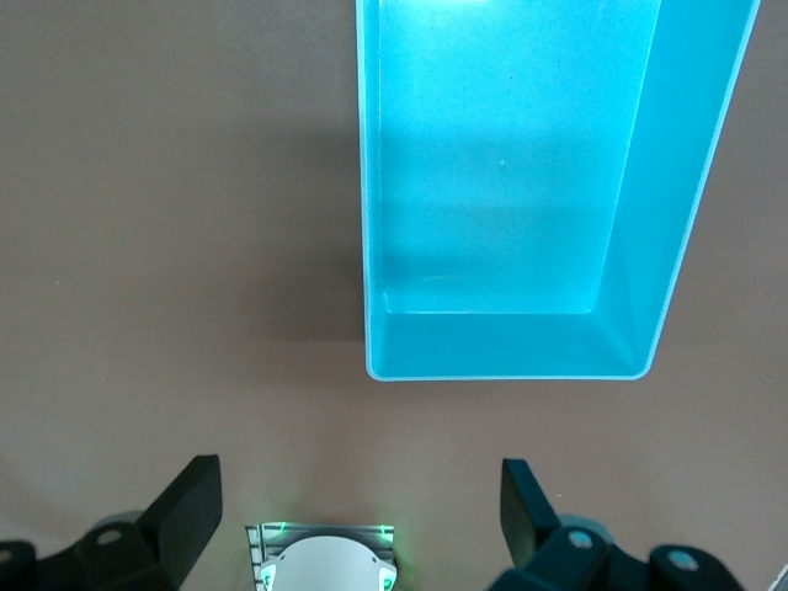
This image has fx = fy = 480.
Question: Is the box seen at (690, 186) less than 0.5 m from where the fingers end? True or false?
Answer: true

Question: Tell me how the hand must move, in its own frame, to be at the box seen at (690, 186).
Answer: right 0.222 m; up 0.118 m; forward 0.187 m

